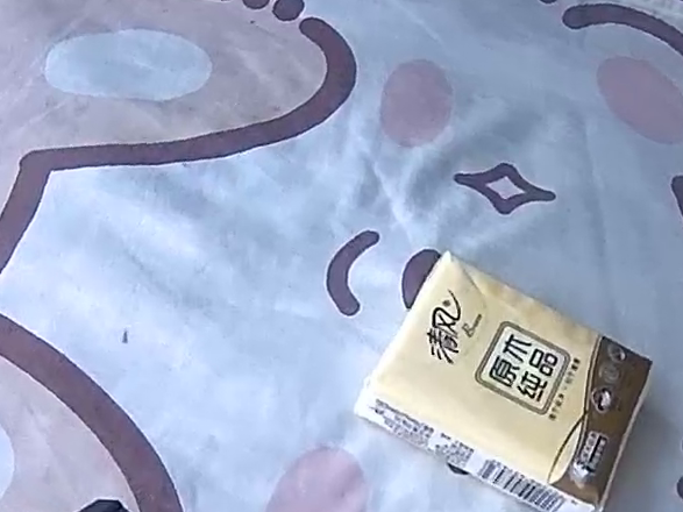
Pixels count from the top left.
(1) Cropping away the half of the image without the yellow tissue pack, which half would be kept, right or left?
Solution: Right
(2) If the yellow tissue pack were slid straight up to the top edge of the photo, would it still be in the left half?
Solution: No
